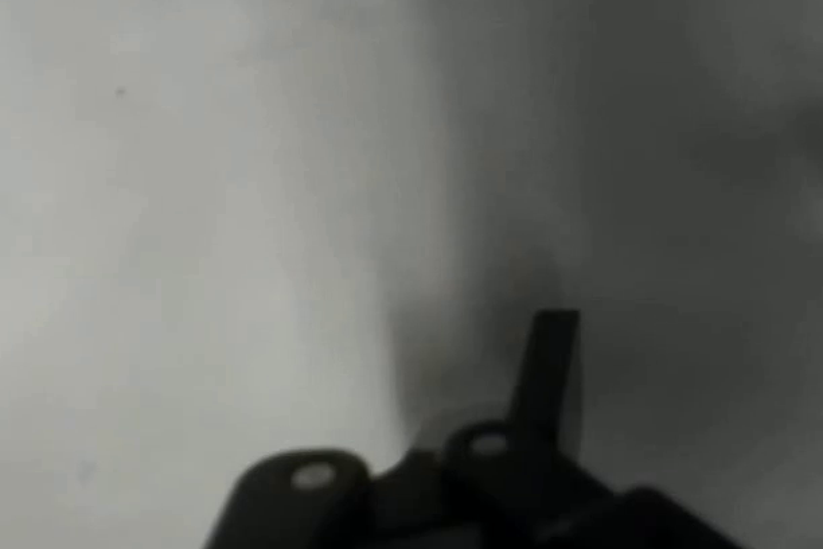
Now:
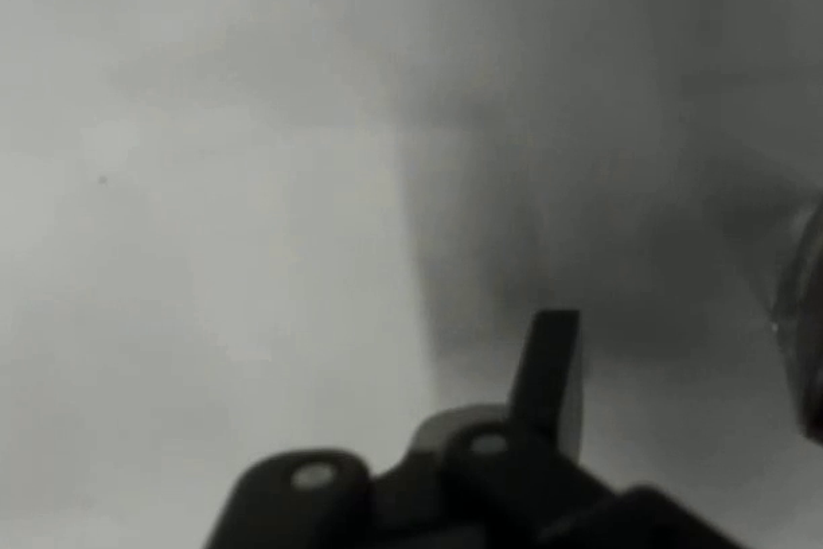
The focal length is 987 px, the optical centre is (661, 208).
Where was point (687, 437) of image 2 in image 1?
[756, 356]
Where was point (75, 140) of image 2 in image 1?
[105, 62]
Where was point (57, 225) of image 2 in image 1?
[81, 157]
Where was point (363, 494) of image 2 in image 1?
on the gripper
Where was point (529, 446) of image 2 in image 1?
on the gripper
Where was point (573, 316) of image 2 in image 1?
on the gripper
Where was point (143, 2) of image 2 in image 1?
out of view
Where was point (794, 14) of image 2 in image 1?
out of view
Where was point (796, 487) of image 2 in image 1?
out of view
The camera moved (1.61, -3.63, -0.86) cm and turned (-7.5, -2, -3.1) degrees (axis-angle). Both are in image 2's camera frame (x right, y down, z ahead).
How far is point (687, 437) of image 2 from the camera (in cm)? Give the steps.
In image 1: (756, 356)
Lens distortion: small
With the camera's turn undone = (756, 356) rotated by (7.5, 2, 3.1) degrees = (785, 232)
Shift in y = 232 − 437 = -205 px
Pixels from centre = 232 − 208 = 24 px
Depth = (focal length × move down − pixels from centre × move ahead) ÷ shift = (987 × (-3.63) − 24 × (-0.86)) ÷ (-205) = (-3582.81 − (-20.64)) ÷ (-205) = -3562.17 ÷ (-205) = 17.4 cm
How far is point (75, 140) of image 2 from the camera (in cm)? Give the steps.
In image 1: (105, 62)
Lens distortion: small
With the camera's turn undone = (105, 62) rotated by (7.5, 2, 3.1) degrees = (146, -99)
Shift in y = -99 − 140 = -239 px
Pixels from centre = -99 − 208 = -307 px
Depth = (focal length × move down − pixels from centre × move ahead) ÷ shift = (987 × (-3.63) − (-307) × (-0.86)) ÷ (-239) = (-3582.81 − 264.02) ÷ (-239) = -3846.83 ÷ (-239) = 16.1 cm
